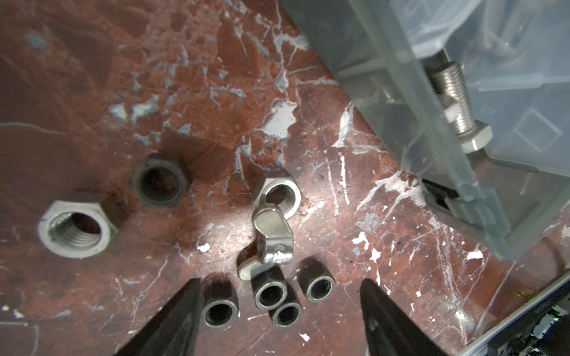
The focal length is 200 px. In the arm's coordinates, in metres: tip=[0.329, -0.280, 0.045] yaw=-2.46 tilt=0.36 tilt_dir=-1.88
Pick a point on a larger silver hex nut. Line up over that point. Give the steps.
Larger silver hex nut: at (77, 227)
Going straight down, the gripper lands at: (273, 269)
Gap right in the image ≈ -0.087 m
Gap up in the image ≈ 0.029 m
Image right, in the arm's axes = (cos(yaw), sin(yaw)) = (cos(-2.46), sin(-2.46)) = (-0.777, -0.630)
Image up, in the arm's axes = (-sin(yaw), cos(yaw)) = (0.630, -0.777)
Move = gap right · image right + gap up · image up = -0.087 · (-0.777, -0.630) + 0.029 · (0.630, -0.777) = (0.086, 0.032) m
Target = tip + move = (0.329, -0.280) + (0.086, 0.032) = (0.415, -0.248) m
Distance to move = √(0.086² + 0.032²) = 0.092 m
Already lined up (within 0.02 m)? 0.092 ≥ 0.02, so no
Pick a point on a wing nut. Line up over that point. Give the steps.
Wing nut: at (268, 243)
Going straight down, the gripper lands at: (273, 269)
Gap right in the image ≈ -0.002 m
Gap up in the image ≈ 0.015 m
Image right, in the arm's axes = (cos(yaw), sin(yaw)) = (cos(-2.46), sin(-2.46)) = (-0.777, -0.630)
Image up, in the arm's axes = (-sin(yaw), cos(yaw)) = (0.630, -0.777)
Move = gap right · image right + gap up · image up = -0.002 · (-0.777, -0.630) + 0.015 · (0.630, -0.777) = (0.011, -0.010) m
Target = tip + move = (0.329, -0.280) + (0.011, -0.010) = (0.340, -0.290) m
Distance to move = √(0.011² + (-0.010)²) = 0.015 m
Already lined up (within 0.02 m)? 0.015 < 0.02, so yes
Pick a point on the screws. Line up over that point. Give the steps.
Screws: at (453, 101)
Going straight down, the gripper lands at: (273, 269)
Gap right in the image ≈ 0.096 m
Gap up in the image ≈ 0.082 m
Image right, in the arm's axes = (cos(yaw), sin(yaw)) = (cos(-2.46), sin(-2.46)) = (-0.777, -0.630)
Image up, in the arm's axes = (-sin(yaw), cos(yaw)) = (0.630, -0.777)
Move = gap right · image right + gap up · image up = 0.096 · (-0.777, -0.630) + 0.082 · (0.630, -0.777) = (-0.023, -0.124) m
Target = tip + move = (0.329, -0.280) + (-0.023, -0.124) = (0.306, -0.404) m
Distance to move = √((-0.023)² + (-0.124)²) = 0.126 m
Already lined up (within 0.02 m)? 0.126 ≥ 0.02, so no
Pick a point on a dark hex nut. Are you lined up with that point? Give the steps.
Dark hex nut: at (160, 182)
Going straight down, the gripper lands at: (273, 269)
Gap right in the image ≈ -0.051 m
Gap up in the image ≈ 0.047 m
Image right, in the arm's axes = (cos(yaw), sin(yaw)) = (cos(-2.46), sin(-2.46)) = (-0.777, -0.630)
Image up, in the arm's axes = (-sin(yaw), cos(yaw)) = (0.630, -0.777)
Move = gap right · image right + gap up · image up = -0.051 · (-0.777, -0.630) + 0.047 · (0.630, -0.777) = (0.069, -0.004) m
Target = tip + move = (0.329, -0.280) + (0.069, -0.004) = (0.398, -0.284) m
Distance to move = √(0.069² + (-0.004)²) = 0.069 m
Lined up (within 0.02 m)? 0.069 ≥ 0.02, so no
